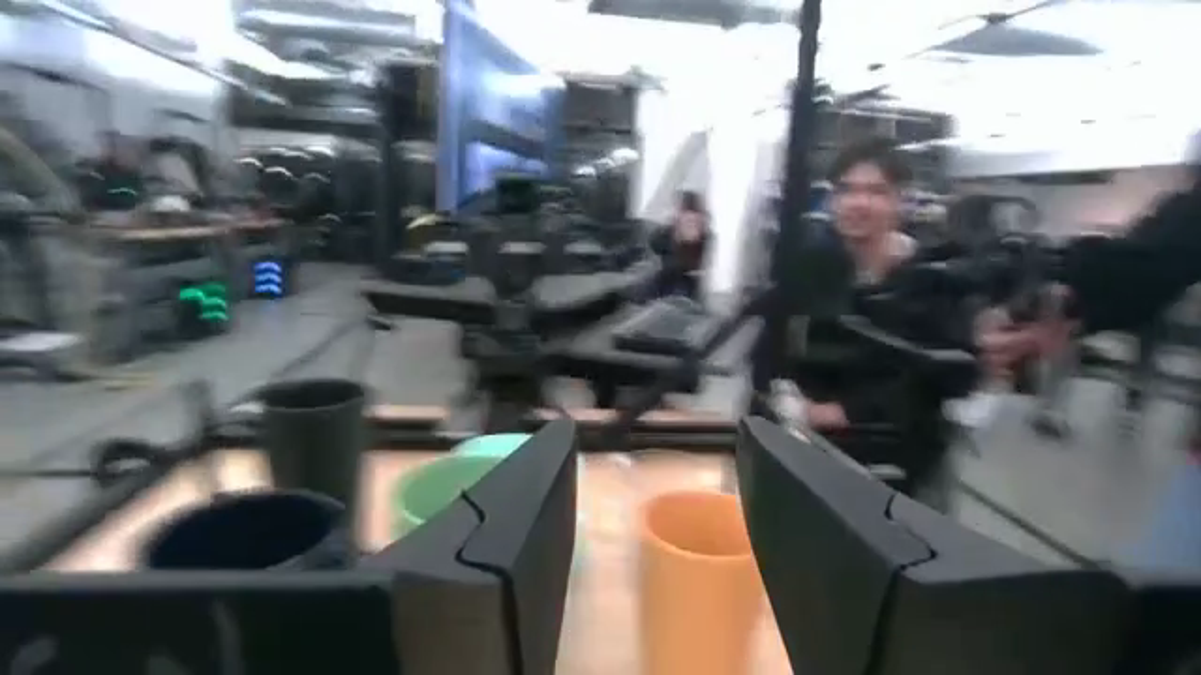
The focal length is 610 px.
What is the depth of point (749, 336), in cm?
83.0
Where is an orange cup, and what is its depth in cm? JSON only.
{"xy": [699, 570], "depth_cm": 29.9}
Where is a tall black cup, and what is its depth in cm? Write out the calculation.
Location: (314, 424)
Opposite edges: (263, 446), (364, 446)
Apparent size = 364 − 263 = 101 px
Real size ≈ 6.3 cm
Depth = focal length × real size / apparent size = 610 × 6.3 / 101 = 38.0 cm
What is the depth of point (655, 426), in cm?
87.1
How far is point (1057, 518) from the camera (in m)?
2.700
